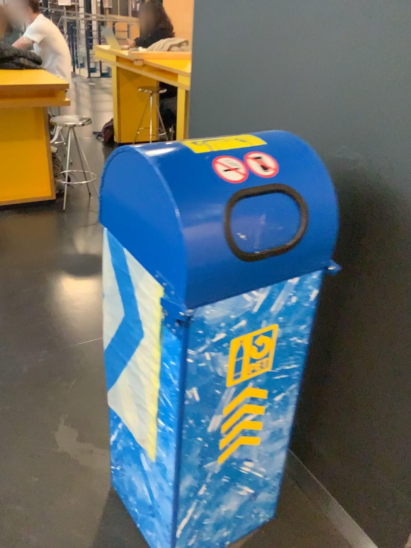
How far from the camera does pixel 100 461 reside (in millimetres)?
1631

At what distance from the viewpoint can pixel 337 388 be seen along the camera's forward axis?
138 cm

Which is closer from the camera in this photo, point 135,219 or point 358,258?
point 135,219

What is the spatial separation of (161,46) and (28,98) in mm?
2029

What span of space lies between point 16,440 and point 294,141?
4.37 feet

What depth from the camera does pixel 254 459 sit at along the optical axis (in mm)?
1260

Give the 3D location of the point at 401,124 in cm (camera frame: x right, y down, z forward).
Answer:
(40, -30, 103)

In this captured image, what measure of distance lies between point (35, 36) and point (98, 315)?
2.46 m

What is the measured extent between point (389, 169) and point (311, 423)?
2.62ft

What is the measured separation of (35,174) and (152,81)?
152 cm

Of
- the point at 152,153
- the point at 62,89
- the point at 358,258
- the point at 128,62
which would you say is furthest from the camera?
the point at 128,62

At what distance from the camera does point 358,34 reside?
1089 millimetres

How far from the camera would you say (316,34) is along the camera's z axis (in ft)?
3.93

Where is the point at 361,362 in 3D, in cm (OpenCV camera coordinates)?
(39, 22, 128)

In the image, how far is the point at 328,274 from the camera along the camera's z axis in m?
1.09

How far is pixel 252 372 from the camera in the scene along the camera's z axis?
1125 millimetres

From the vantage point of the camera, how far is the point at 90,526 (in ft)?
4.69

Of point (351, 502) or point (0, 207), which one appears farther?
point (0, 207)

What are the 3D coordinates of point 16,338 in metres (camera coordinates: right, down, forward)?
(-0.83, 0.28, 2.19)

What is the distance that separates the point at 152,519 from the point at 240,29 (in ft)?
4.55

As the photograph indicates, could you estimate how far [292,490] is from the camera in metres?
1.58

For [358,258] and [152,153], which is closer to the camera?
[152,153]

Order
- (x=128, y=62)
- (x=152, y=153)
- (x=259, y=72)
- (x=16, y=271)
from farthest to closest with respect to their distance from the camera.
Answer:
(x=128, y=62) → (x=16, y=271) → (x=259, y=72) → (x=152, y=153)
